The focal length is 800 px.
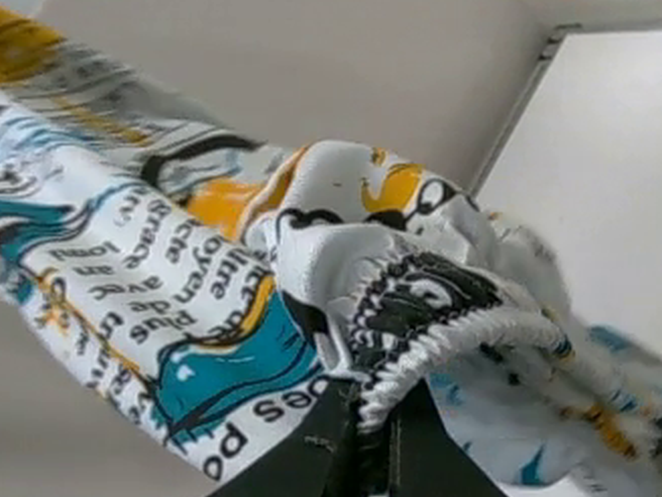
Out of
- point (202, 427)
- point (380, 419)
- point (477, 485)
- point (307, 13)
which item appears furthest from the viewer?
point (307, 13)

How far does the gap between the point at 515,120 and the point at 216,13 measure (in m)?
0.422

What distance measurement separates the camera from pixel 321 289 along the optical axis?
0.486ft

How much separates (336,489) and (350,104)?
3.096 feet

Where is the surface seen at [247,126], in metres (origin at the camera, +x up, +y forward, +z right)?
(0.141, 0.939, -0.095)

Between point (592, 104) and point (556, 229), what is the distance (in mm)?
178

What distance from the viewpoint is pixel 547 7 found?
1.104 metres

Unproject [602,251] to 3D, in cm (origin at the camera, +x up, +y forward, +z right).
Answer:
(-0.3, 83.7, 29.5)

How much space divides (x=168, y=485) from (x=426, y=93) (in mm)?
596

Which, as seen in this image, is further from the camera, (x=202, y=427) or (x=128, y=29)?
(x=128, y=29)

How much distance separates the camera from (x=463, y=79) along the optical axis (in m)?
1.097

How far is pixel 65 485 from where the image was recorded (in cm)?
88.0

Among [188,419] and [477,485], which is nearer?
[477,485]

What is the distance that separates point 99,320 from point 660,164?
77.5 cm

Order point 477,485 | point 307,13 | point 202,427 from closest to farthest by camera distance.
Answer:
point 477,485
point 202,427
point 307,13

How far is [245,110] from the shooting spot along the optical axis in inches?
36.77

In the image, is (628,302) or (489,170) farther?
(489,170)

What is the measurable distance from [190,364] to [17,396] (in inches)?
28.99

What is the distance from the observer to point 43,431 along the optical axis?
0.858 meters

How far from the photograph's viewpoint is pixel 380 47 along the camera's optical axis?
3.337 feet

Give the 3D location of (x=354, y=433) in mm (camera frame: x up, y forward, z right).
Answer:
(-25, 107, 3)

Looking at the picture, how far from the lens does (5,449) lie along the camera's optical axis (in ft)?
2.758

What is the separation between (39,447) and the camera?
858mm
